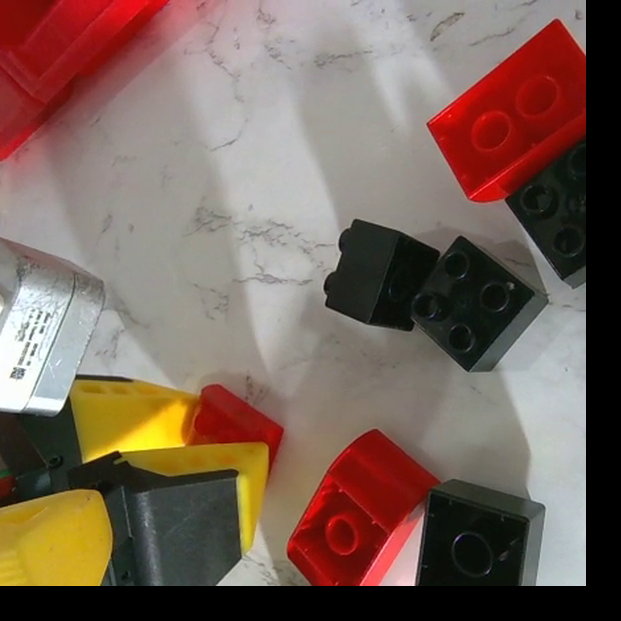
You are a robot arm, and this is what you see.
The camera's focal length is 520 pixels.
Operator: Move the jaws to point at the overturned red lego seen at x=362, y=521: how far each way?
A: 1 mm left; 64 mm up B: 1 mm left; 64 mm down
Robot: B: 1 mm left; 64 mm down
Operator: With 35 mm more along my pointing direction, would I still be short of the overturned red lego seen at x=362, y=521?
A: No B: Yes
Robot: B: Yes
